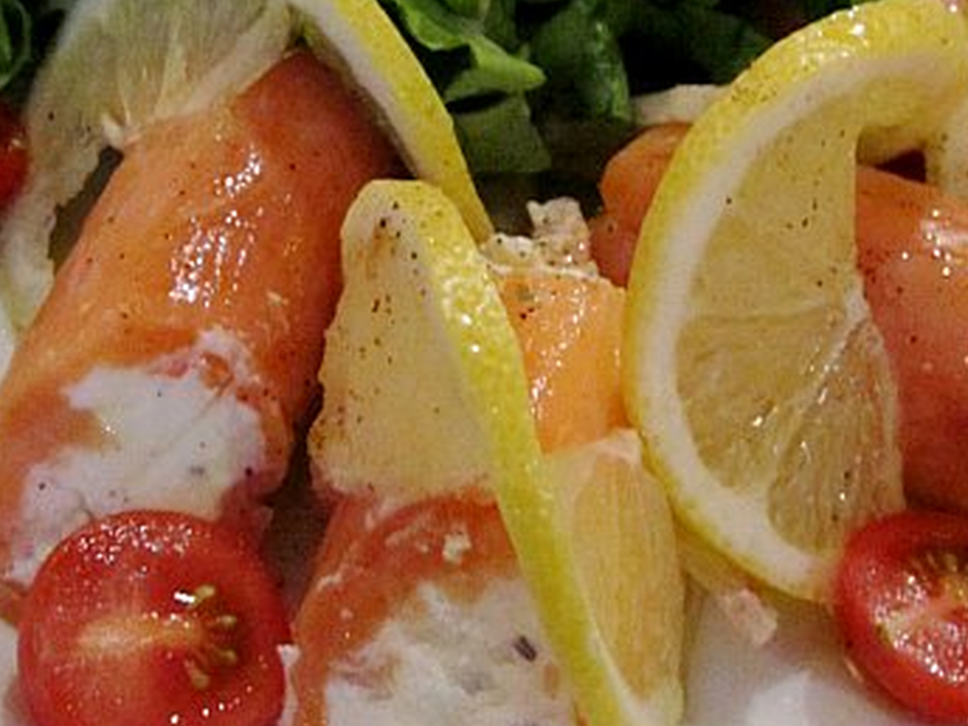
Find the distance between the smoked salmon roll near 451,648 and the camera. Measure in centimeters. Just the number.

28.8

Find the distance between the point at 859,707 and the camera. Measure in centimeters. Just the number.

30.7

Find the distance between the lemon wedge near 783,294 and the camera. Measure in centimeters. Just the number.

31.9

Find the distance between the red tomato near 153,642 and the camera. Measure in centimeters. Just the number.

29.1

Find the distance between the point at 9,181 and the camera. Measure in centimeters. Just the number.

34.8

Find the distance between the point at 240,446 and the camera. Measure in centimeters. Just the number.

31.5

